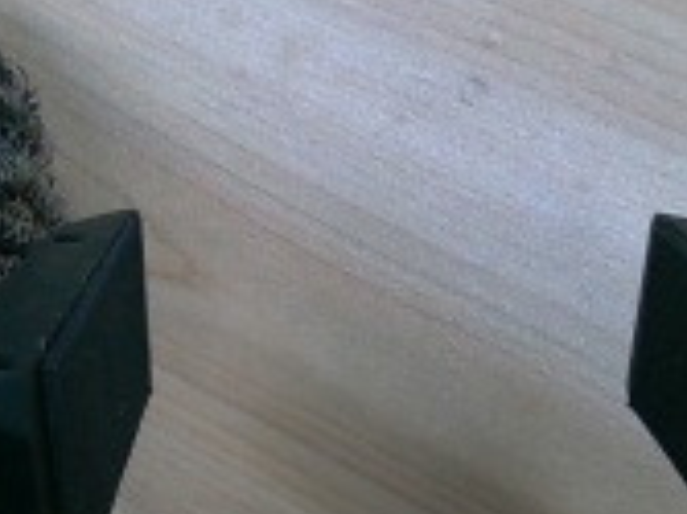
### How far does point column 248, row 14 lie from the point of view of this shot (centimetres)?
14.6 cm.

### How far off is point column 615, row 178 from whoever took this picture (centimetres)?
13.8 cm.

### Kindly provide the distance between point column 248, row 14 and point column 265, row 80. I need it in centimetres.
1.2 cm.

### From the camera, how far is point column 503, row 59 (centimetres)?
14.3 cm.

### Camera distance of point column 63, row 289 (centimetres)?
7.8 cm.

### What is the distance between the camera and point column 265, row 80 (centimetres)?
14.2 cm.

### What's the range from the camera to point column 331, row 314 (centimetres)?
13.2 cm.

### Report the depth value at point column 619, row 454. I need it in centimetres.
12.7 cm.

